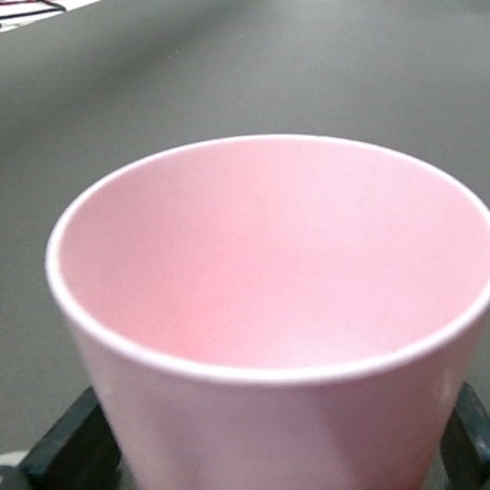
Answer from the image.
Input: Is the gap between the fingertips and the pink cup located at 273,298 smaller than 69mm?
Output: Yes
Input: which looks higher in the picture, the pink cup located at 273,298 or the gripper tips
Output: The pink cup located at 273,298
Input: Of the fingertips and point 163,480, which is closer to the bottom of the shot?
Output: Point 163,480
